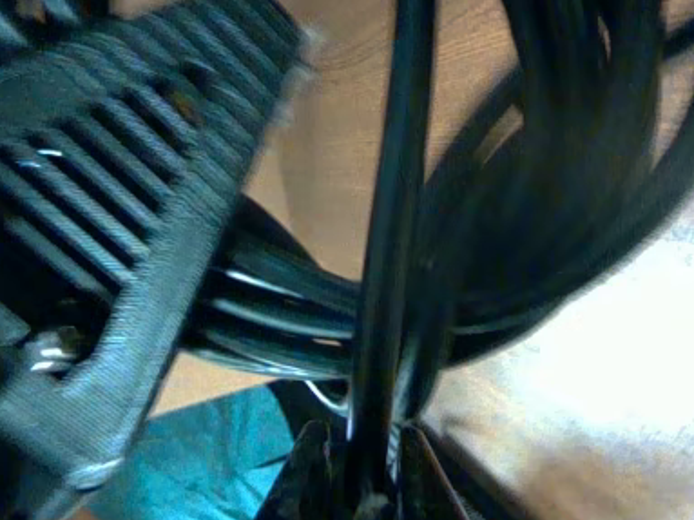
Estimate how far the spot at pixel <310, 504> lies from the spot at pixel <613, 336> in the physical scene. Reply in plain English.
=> About 8.9 inches.
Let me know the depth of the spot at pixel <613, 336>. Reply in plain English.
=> I'd estimate 10.2 inches.
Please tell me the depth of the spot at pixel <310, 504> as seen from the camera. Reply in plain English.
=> 2.7 inches or so.
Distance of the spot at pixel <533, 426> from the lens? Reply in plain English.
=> It's roughly 13.6 inches from the lens.
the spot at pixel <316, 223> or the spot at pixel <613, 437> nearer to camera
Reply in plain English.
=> The spot at pixel <613, 437> is closest.
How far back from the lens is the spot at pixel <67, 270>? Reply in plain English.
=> It's roughly 3.4 inches from the lens.
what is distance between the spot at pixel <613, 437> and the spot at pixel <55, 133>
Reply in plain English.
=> 10.8 inches
